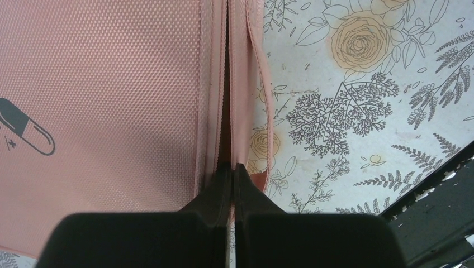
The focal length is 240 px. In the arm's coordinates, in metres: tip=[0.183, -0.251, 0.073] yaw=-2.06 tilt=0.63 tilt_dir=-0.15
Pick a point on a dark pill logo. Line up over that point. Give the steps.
Dark pill logo: at (17, 121)
Where the gripper would land: (253, 136)
Offset right in the image ≈ -0.113 m
Offset up in the image ≈ 0.031 m
Image right, in the arm's axes = (cos(yaw), sin(yaw)) = (cos(-2.06), sin(-2.06)) = (-0.470, -0.883)
Image up, in the arm's axes = (-sin(yaw), cos(yaw)) = (0.883, -0.470)
Move = offset right × image right + offset up × image up = -0.113 × (-0.470, -0.883) + 0.031 × (0.883, -0.470) = (0.080, 0.085) m
Goal = tip + move = (0.183, -0.251) + (0.080, 0.085) = (0.263, -0.166) m
Length of the move = √(0.080² + 0.085²) = 0.117 m
Lined up before moving (within 0.02 m)? 0.117 ≥ 0.02, so no
